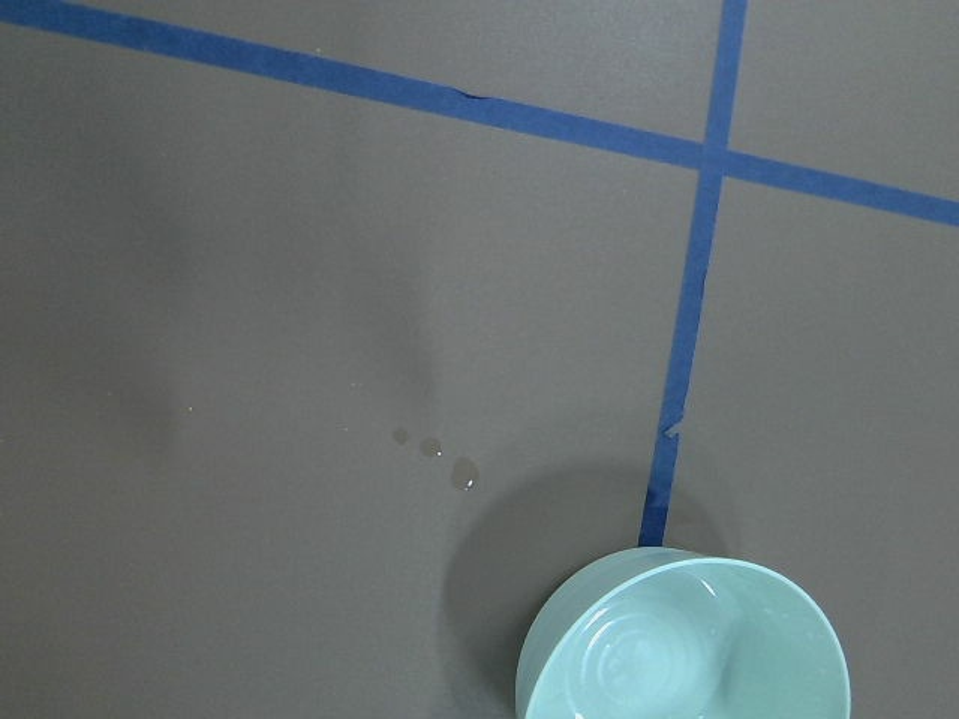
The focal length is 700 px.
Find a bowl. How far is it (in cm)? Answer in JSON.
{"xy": [657, 632], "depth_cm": 27.1}
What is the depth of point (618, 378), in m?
0.264
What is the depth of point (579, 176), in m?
0.254
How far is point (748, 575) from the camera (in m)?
0.237
